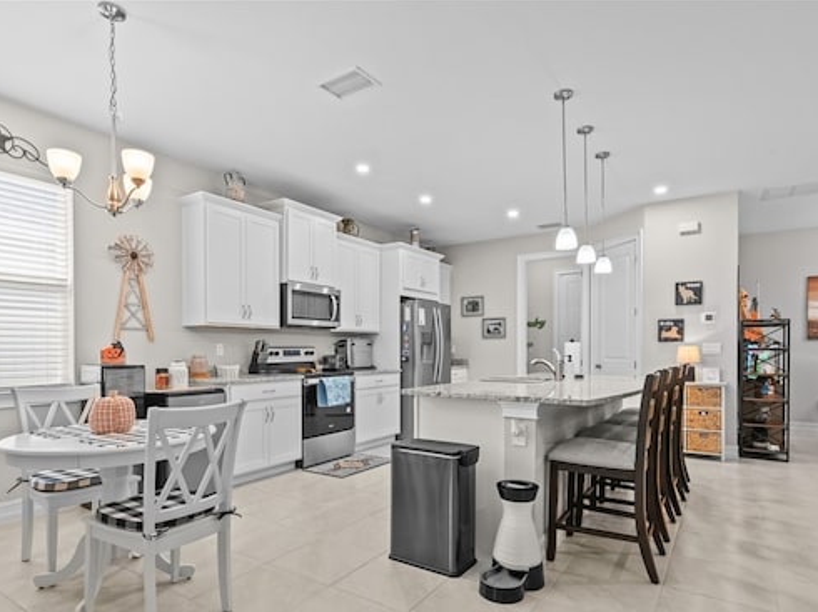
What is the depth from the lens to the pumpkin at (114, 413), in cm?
227.6
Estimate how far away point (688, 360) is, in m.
5.102
